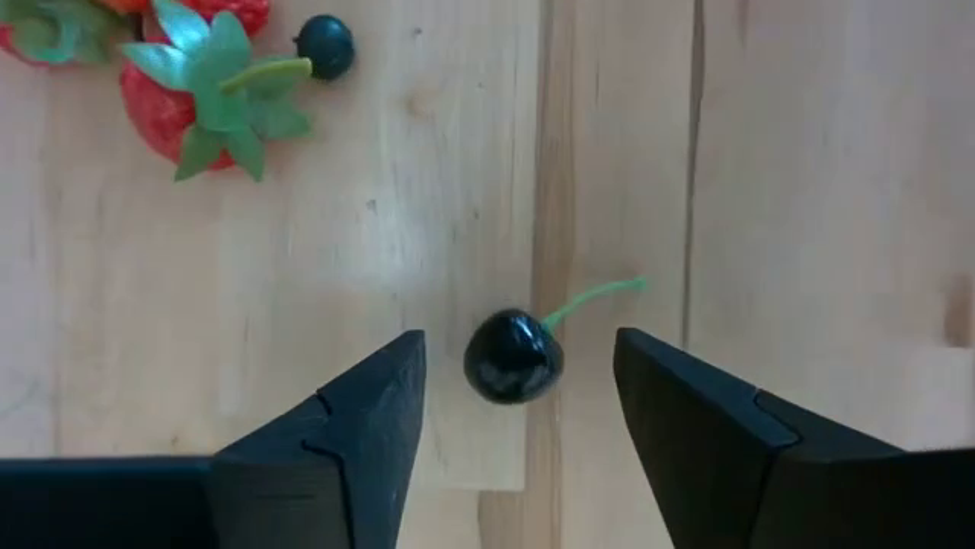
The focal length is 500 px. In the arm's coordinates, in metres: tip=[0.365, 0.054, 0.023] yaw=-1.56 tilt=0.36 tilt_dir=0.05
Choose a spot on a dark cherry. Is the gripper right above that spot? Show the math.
Dark cherry: pixel (512, 356)
Where the gripper would land: (526, 346)
Error right in the picture: about -0.004 m
Error up in the picture: about -0.002 m
Picture right, in the arm's axes = (cos(yaw), sin(yaw)) = (cos(-1.56), sin(-1.56)) = (0.011, -1.000)
Picture up, in the arm's axes = (-sin(yaw), cos(yaw)) = (1.000, 0.011)
Move = error right * picture right + error up * picture up = -0.004 * (0.011, -1.000) + (-0.002) * (1.000, 0.011) = (-0.002, 0.004) m
Target = tip + move = (0.365, 0.054) + (-0.002, 0.004) = (0.363, 0.058) m
Distance to move = sqrt((-0.002)^2 + 0.004^2) = 0.004 m
Lined up (within 0.02 m)? 0.004 < 0.02, so yes
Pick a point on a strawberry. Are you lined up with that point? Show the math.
Strawberry: pixel (194, 93)
Where the gripper would land: (526, 346)
Error right in the picture: about -0.074 m
Error up in the picture: about 0.059 m
Picture right, in the arm's axes = (cos(yaw), sin(yaw)) = (cos(-1.56), sin(-1.56)) = (0.011, -1.000)
Picture up, in the arm's axes = (-sin(yaw), cos(yaw)) = (1.000, 0.011)
Move = error right * picture right + error up * picture up = -0.074 * (0.011, -1.000) + 0.059 * (1.000, 0.011) = (0.058, 0.075) m
Target = tip + move = (0.365, 0.054) + (0.058, 0.075) = (0.423, 0.129) m
Distance to move = sqrt(0.058^2 + 0.075^2) = 0.095 m
Lined up (within 0.02 m)? 0.095 >= 0.02, so no
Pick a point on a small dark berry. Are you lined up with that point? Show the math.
Small dark berry: pixel (325, 44)
Where the gripper would land: (526, 346)
Error right in the picture: about -0.051 m
Error up in the picture: about 0.077 m
Picture right, in the arm's axes = (cos(yaw), sin(yaw)) = (cos(-1.56), sin(-1.56)) = (0.011, -1.000)
Picture up, in the arm's axes = (-sin(yaw), cos(yaw)) = (1.000, 0.011)
Move = error right * picture right + error up * picture up = -0.051 * (0.011, -1.000) + 0.077 * (1.000, 0.011) = (0.076, 0.052) m
Target = tip + move = (0.365, 0.054) + (0.076, 0.052) = (0.441, 0.106) m
Distance to move = sqrt(0.076^2 + 0.052^2) = 0.092 m
Lined up (within 0.02 m)? 0.092 >= 0.02, so no
